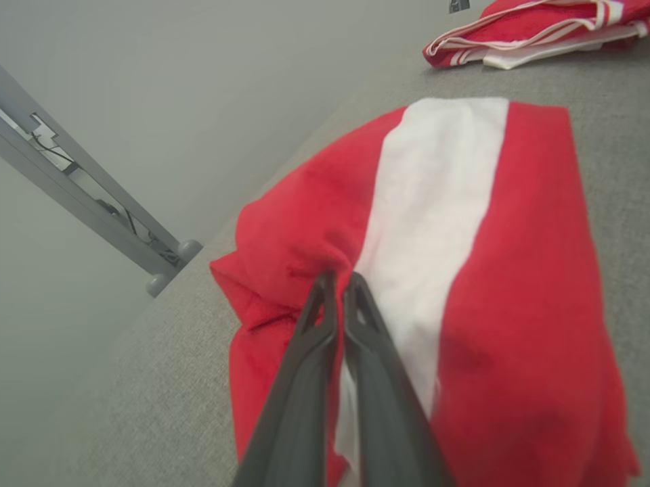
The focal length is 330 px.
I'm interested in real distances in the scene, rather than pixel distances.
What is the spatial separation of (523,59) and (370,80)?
19.1cm

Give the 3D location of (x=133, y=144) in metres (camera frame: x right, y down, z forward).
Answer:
(-0.276, -0.143, 0.499)

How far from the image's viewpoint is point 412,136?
11.6 cm

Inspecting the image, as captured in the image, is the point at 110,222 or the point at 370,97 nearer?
the point at 370,97

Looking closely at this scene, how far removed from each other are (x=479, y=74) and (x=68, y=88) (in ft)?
1.584

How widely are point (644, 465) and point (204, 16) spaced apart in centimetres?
66.0

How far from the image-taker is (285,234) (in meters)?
0.118

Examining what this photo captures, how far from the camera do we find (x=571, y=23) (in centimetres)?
24.2

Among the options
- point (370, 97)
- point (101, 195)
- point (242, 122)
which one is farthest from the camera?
point (242, 122)

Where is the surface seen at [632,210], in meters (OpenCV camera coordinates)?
(0.157, -0.017, 0.157)

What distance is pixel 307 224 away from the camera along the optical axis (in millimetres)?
116

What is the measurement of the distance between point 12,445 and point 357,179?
25.81 inches

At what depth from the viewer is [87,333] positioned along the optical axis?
1.655 feet

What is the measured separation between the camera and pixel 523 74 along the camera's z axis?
10.92 inches

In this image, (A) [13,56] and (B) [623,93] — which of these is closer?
(B) [623,93]

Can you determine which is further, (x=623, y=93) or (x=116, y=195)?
(x=116, y=195)

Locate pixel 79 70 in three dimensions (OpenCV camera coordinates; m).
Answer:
(-0.309, -0.219, 0.434)

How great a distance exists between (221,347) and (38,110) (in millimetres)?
417

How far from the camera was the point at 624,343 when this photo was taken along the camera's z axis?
0.403 ft

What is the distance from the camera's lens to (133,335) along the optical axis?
0.933 feet

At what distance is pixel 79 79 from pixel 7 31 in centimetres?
7.9

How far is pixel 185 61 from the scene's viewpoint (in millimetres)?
516

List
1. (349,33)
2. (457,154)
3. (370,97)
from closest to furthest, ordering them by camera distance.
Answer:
(457,154)
(370,97)
(349,33)
